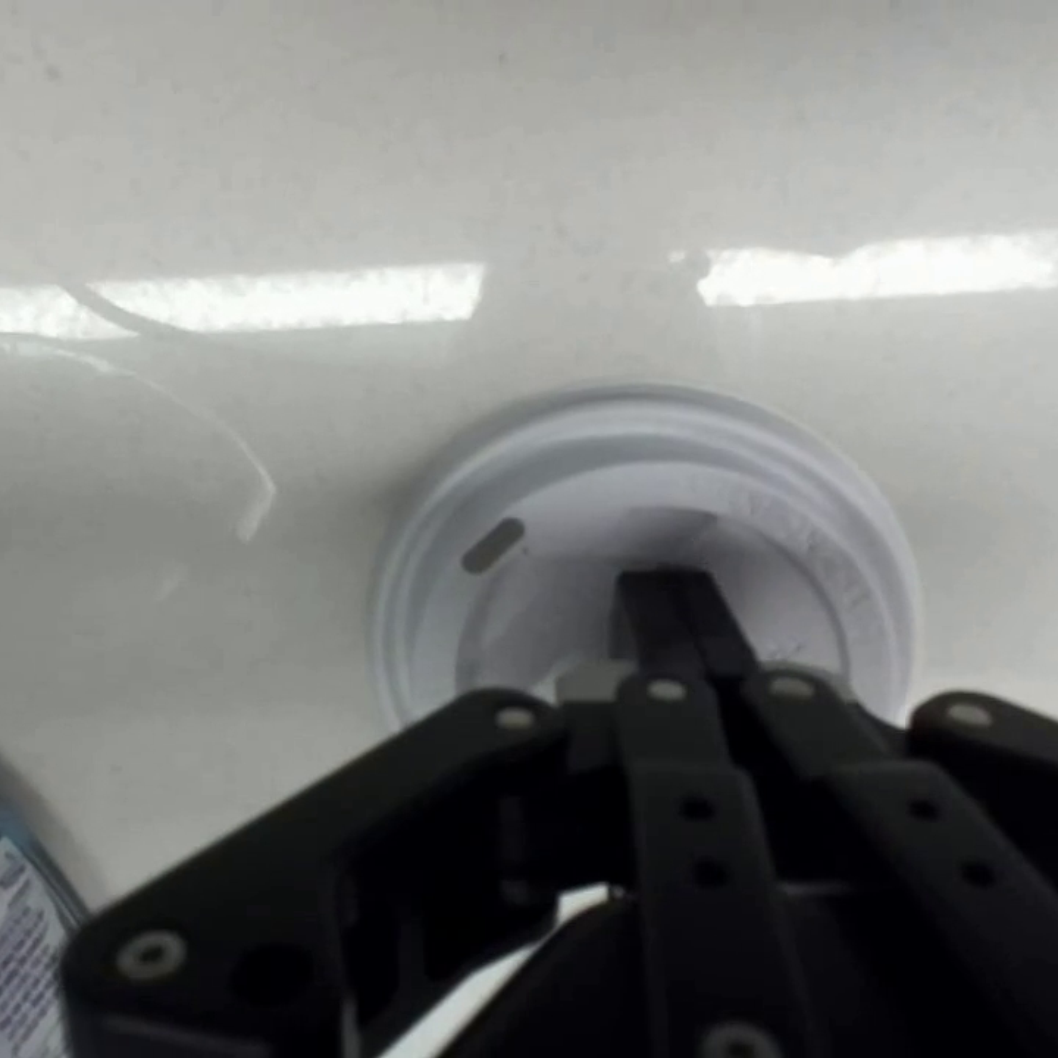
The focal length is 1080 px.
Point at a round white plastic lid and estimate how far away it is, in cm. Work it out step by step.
Location: (638, 475)
Endpoints: (383, 557), (909, 551)
Apparent span = √((909 - 383)² + (557 - 551)²) = 526 px
Actual span ≈ 8.4 cm
Distance = focal length · actual span / apparent span = 1080 · 8.4 / 526 = 17.2 cm
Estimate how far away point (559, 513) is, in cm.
16.6
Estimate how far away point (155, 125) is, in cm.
15.5
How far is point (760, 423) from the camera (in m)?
0.166
